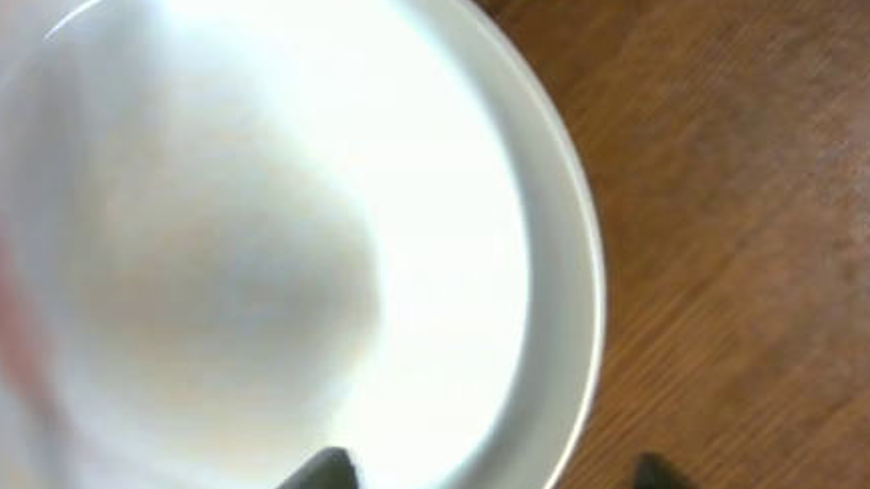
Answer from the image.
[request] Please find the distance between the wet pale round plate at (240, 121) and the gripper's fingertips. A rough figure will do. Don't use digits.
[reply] one hundred twenty-three millimetres
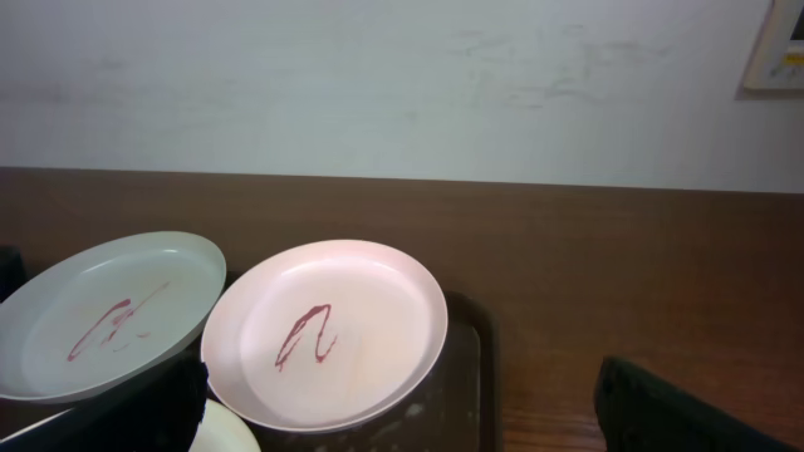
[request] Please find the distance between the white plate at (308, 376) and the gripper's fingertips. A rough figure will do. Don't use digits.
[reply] two hundred twenty-five millimetres
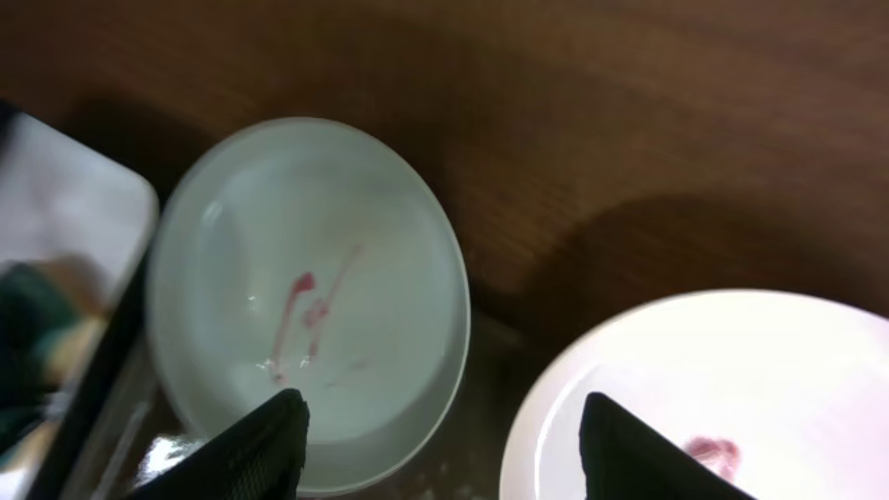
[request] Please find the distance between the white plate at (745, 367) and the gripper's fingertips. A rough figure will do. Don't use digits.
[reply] one hundred fifty-eight millimetres
